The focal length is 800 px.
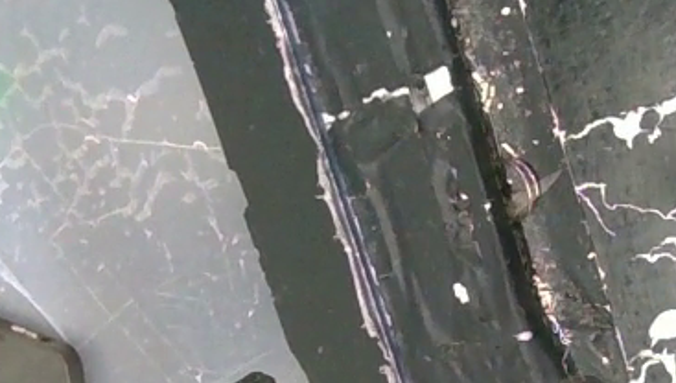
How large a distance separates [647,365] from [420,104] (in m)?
0.12

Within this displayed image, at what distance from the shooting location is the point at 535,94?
0.26m

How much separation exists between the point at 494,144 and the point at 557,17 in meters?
0.05

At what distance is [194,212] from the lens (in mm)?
377

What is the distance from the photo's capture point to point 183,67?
36.2cm

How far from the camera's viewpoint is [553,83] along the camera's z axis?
9.89 inches

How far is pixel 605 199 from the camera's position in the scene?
24.6 cm

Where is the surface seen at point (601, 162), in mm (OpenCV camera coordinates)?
(82, -9, 244)

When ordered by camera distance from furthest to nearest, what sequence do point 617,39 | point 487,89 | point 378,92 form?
1. point 378,92
2. point 487,89
3. point 617,39

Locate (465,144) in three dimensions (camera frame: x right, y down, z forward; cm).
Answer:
(4.4, -1.6, 27.7)

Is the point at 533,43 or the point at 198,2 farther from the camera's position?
the point at 198,2

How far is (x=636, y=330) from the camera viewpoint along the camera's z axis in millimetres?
245

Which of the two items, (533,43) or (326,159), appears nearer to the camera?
(533,43)

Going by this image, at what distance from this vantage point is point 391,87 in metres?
0.29

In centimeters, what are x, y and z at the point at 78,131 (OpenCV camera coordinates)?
(-12.6, -2.8, 42.4)

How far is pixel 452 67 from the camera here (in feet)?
0.91

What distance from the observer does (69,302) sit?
465 mm

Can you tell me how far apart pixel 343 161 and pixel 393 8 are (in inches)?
2.40

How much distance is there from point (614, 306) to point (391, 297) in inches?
3.65

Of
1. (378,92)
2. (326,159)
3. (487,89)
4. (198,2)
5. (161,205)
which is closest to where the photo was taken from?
(487,89)

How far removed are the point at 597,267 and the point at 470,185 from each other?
0.177 ft

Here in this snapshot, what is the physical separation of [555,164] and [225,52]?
0.496 ft

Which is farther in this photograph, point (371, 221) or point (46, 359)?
point (46, 359)
